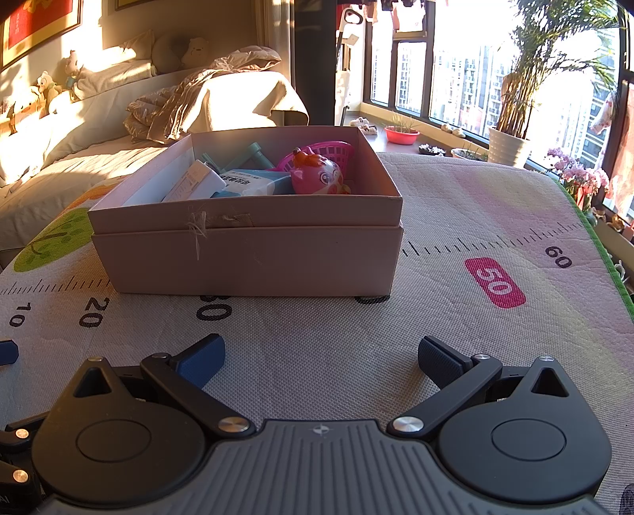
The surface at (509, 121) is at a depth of 57 inches.
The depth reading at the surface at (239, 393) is 5 inches.
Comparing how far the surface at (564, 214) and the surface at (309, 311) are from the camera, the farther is the surface at (564, 214).
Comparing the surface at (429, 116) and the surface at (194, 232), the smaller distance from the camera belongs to the surface at (194, 232).
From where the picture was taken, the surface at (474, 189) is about 13 inches away.
